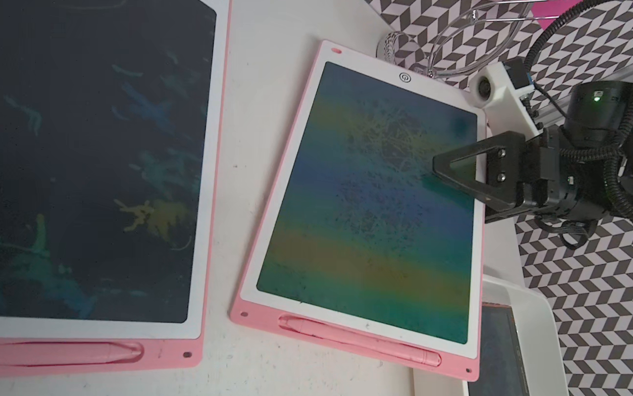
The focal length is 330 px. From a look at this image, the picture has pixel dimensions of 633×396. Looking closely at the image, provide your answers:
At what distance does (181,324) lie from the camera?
0.20 m

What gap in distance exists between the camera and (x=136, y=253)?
7.75 inches

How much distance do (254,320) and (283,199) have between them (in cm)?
9.2

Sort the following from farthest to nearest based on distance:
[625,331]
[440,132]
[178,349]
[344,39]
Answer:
[625,331] → [344,39] → [440,132] → [178,349]

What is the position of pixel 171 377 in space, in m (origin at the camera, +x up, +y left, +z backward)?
(-0.104, 0.089, -0.197)

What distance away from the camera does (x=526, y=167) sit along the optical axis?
0.27 m

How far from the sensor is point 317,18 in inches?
16.79

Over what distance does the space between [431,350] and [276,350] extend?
121 millimetres

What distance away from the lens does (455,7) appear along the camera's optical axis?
1.761 ft

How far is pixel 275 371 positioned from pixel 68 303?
140 mm

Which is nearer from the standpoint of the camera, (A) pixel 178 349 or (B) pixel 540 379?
(A) pixel 178 349

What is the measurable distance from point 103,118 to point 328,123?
17.7 centimetres

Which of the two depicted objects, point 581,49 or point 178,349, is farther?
point 581,49

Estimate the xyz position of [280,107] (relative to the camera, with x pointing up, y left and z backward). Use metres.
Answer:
(0.080, 0.033, -0.333)

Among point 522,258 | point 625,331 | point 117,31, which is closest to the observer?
point 117,31

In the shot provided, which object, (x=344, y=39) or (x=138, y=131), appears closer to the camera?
(x=138, y=131)

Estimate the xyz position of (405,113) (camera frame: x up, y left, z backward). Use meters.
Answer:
(0.077, -0.091, -0.335)

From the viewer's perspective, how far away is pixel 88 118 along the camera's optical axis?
0.658ft

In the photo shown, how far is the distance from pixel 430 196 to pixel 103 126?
0.25 m

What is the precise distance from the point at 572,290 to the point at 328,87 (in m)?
0.68

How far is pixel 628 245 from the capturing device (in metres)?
0.60

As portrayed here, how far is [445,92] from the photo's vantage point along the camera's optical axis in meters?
0.36

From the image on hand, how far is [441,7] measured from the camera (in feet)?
1.75
